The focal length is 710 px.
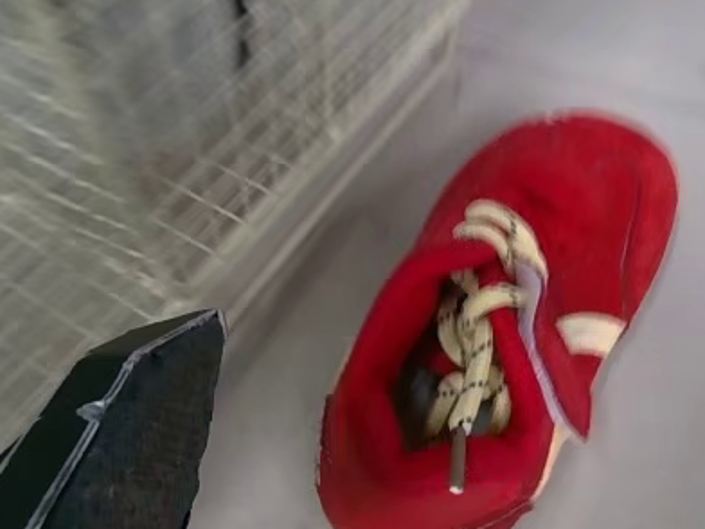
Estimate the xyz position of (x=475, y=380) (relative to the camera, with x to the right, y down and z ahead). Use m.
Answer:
(0.028, 0.027, 0.160)

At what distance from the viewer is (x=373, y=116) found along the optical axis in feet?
0.780

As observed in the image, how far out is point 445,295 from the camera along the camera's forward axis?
175 mm

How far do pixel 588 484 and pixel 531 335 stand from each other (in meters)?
0.045

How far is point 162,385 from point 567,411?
4.12 inches

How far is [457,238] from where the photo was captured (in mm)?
176

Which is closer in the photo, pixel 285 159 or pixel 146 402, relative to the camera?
pixel 146 402

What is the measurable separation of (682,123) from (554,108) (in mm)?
46

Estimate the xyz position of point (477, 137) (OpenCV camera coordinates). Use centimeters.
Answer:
(4.3, -4.3, 23.6)

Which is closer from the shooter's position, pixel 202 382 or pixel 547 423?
pixel 202 382

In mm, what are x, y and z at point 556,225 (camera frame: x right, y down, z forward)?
(58, -11, 194)

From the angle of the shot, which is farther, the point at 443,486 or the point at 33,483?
the point at 443,486

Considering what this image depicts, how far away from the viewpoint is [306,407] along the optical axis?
0.638 feet

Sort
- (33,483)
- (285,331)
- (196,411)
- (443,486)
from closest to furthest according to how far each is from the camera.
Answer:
(33,483), (196,411), (443,486), (285,331)

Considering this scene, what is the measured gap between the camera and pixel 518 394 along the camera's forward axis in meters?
0.156

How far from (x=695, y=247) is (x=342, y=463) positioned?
0.426 feet

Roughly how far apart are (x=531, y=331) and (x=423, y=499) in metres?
0.047

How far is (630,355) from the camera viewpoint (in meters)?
0.192

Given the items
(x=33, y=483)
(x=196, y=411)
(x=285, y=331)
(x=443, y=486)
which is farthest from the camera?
(x=285, y=331)

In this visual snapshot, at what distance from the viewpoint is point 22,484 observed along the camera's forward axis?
0.064m

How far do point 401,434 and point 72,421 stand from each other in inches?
4.06

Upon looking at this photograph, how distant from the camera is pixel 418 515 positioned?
0.495 ft

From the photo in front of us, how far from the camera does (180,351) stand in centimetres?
8.9
